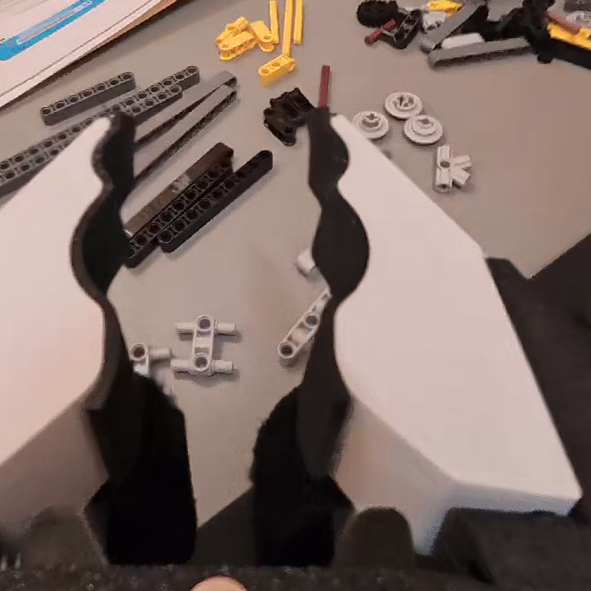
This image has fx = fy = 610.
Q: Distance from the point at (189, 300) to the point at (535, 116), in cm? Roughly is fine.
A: 20
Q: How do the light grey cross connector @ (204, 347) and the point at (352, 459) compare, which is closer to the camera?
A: point at (352, 459)
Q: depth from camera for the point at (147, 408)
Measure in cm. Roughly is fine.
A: 23
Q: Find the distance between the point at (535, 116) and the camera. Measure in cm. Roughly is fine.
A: 31
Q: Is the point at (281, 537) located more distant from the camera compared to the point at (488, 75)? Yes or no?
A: No.
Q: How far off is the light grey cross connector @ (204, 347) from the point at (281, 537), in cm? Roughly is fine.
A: 7
